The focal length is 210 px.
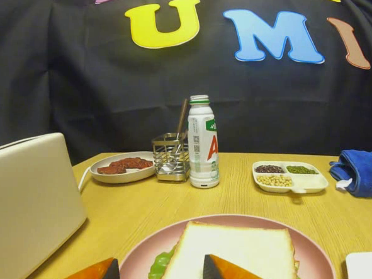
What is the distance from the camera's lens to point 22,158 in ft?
0.574

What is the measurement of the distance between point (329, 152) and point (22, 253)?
36.48 inches

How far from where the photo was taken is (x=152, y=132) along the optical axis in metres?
0.797

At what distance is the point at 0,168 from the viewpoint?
14.5 cm

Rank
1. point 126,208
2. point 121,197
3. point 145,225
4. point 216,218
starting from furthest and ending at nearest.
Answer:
point 121,197 > point 126,208 > point 145,225 > point 216,218

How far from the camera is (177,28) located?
2.387 ft

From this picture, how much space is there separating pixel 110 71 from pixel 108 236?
0.761m

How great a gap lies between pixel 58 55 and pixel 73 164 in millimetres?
646

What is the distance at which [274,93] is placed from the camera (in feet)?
2.279

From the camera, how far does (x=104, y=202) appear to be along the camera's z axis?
36.5 centimetres

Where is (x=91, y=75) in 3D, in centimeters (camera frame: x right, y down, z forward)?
(-39.5, -34.1, 80.5)

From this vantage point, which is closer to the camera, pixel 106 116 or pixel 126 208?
pixel 126 208

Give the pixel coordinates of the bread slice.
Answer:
(234, 259)

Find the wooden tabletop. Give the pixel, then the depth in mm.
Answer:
(133, 210), 330 mm

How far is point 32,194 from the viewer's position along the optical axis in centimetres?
18.2

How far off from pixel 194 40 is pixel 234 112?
36.1 cm

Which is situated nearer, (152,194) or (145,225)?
(145,225)

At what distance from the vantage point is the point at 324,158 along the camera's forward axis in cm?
55.8

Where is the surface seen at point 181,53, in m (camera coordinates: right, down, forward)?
(-0.008, -0.388, 0.739)
